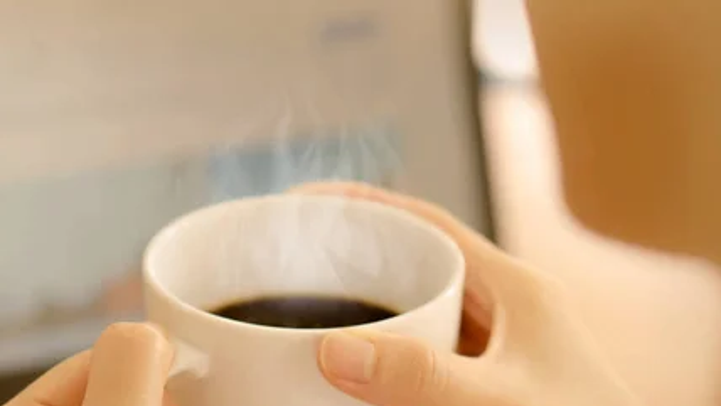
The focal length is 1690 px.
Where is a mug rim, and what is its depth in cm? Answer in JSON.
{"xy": [293, 197], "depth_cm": 46.6}
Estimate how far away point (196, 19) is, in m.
0.655
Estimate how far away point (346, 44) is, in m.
0.685
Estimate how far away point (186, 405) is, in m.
0.433
